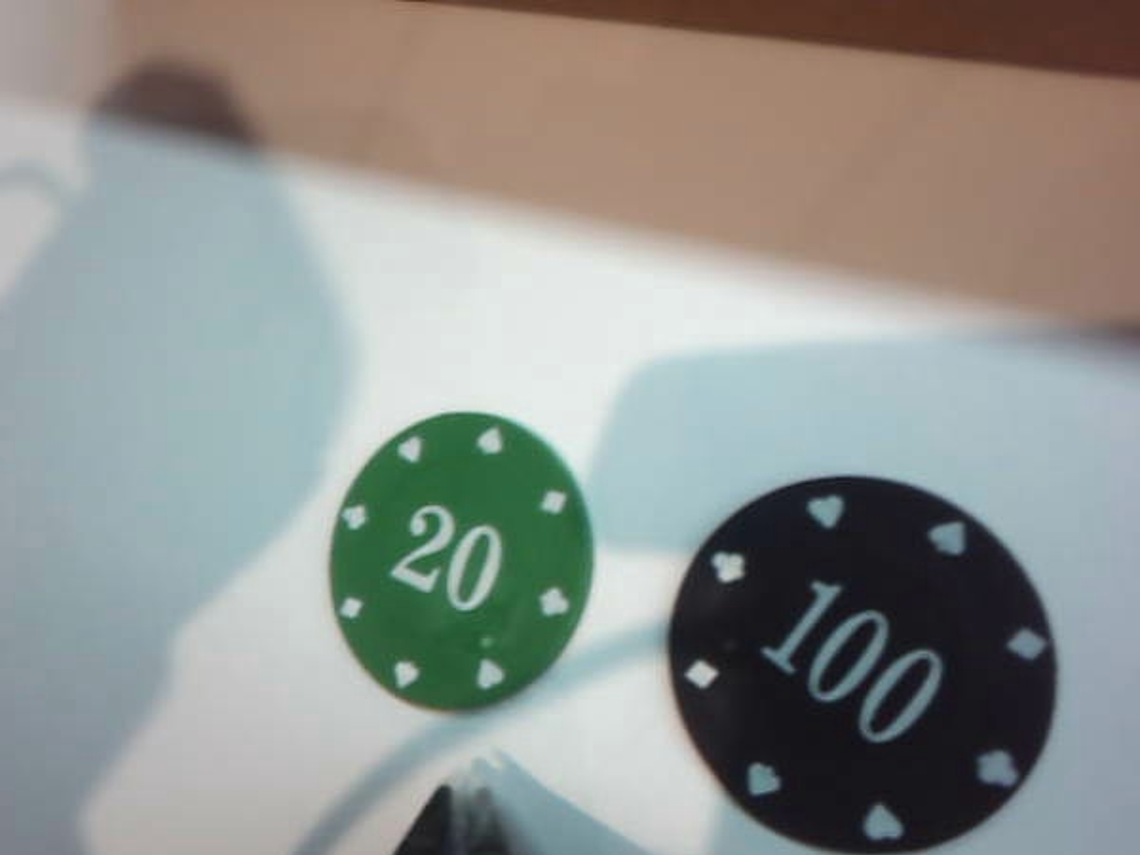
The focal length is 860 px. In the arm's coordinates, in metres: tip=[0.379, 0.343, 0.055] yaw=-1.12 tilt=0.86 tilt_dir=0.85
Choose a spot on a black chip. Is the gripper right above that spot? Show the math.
Black chip: pixel (859, 658)
Where the gripper would land: (510, 776)
Gap right in the picture: about 0.042 m
Gap up in the picture: about 0.015 m
Picture right, in the arm's axes = (cos(yaw), sin(yaw)) = (cos(-1.12), sin(-1.12)) = (0.436, -0.900)
Picture up, in the arm's axes = (-sin(yaw), cos(yaw)) = (0.900, 0.436)
Move = gap right * picture right + gap up * picture up = 0.042 * (0.436, -0.900) + 0.015 * (0.900, 0.436) = (0.032, -0.031) m
New position = tip + move = (0.379, 0.343) + (0.032, -0.031) = (0.411, 0.312) m
Distance to move = sqrt(0.032^2 + (-0.031)^2) = 0.045 m
Lined up (within 0.02 m)? 0.045 >= 0.02, so no
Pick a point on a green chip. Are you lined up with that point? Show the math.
Green chip: pixel (460, 559)
Where the gripper would land: (510, 776)
Gap right in the picture: about -0.007 m
Gap up in the picture: about 0.027 m
Picture right, in the arm's axes = (cos(yaw), sin(yaw)) = (cos(-1.12), sin(-1.12)) = (0.436, -0.900)
Picture up, in the arm's axes = (-sin(yaw), cos(yaw)) = (0.900, 0.436)
Move = gap right * picture right + gap up * picture up = -0.007 * (0.436, -0.900) + 0.027 * (0.900, 0.436) = (0.021, 0.018) m
New position = tip + move = (0.379, 0.343) + (0.021, 0.018) = (0.400, 0.361) m
Distance to move = sqrt(0.021^2 + 0.018^2) = 0.028 m
Lined up (within 0.02 m)? 0.028 >= 0.02, so no
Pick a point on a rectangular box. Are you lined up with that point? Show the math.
Rectangular box: pixel (684, 133)
Where the gripper would land: (510, 776)
Gap right in the picture: about 0.024 m
Gap up in the picture: about 0.079 m
Picture right, in the arm's axes = (cos(yaw), sin(yaw)) = (cos(-1.12), sin(-1.12)) = (0.436, -0.900)
Picture up, in the arm's axes = (-sin(yaw), cos(yaw)) = (0.900, 0.436)
Move = gap right * picture right + gap up * picture up = 0.024 * (0.436, -0.900) + 0.079 * (0.900, 0.436) = (0.082, 0.013) m
New position = tip + move = (0.379, 0.343) + (0.082, 0.013) = (0.461, 0.356) m
Distance to move = sqrt(0.082^2 + 0.013^2) = 0.083 m
Lined up (within 0.02 m)? 0.083 >= 0.02, so no
